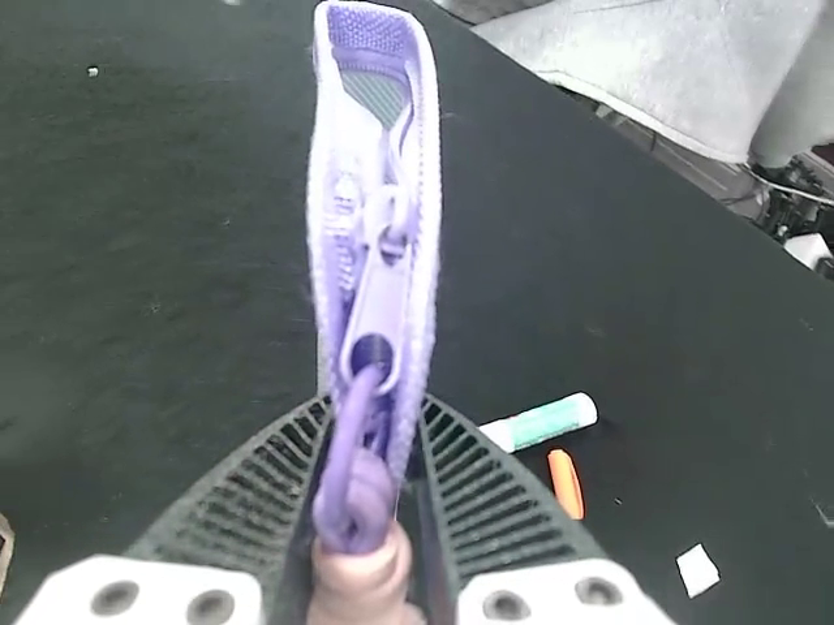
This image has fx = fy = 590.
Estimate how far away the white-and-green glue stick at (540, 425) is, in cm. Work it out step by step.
Physical span ~ 1.9 cm
Edge pixels: (534, 408), (545, 439)
Span in pixels = sqrt((545 - 534)**2 + (439 - 408)**2) = 33 px
Depth = focal length * physical span / span in pixels = 590 * 1.9 / 33 = 34.0 cm
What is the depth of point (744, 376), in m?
0.412
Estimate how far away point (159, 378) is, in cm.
34.6
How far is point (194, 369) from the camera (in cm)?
35.2
